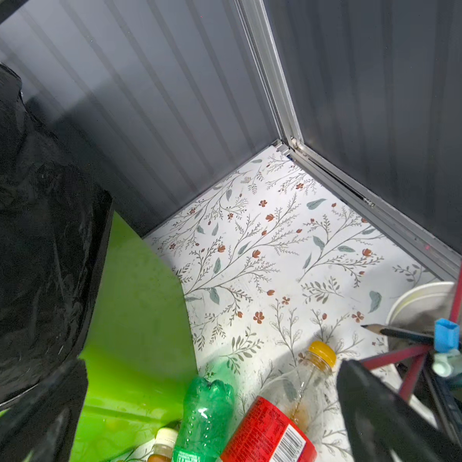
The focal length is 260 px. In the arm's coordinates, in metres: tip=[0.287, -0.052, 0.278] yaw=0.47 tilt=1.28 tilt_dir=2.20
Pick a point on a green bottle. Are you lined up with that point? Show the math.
Green bottle: at (211, 397)
Spot straight below the gripper: (330, 452)
Error right in the picture ≈ -0.110 m
Error up in the picture ≈ 0.048 m
Picture right, in the arm's axes = (cos(yaw), sin(yaw)) = (cos(0.47), sin(0.47)) = (0.892, 0.453)
Picture up, in the arm's axes = (-sin(yaw), cos(yaw)) = (-0.453, 0.892)
Move = error right × picture right + error up × picture up = -0.110 × (0.892, 0.453) + 0.048 × (-0.453, 0.892) = (-0.120, -0.007) m
New position = tip + move = (0.287, -0.052) + (-0.120, -0.007) = (0.167, -0.059) m
Length of the move = √((-0.120)² + (-0.007)²) = 0.120 m
Lined up (within 0.02 m)? 0.120 ≥ 0.02, so no
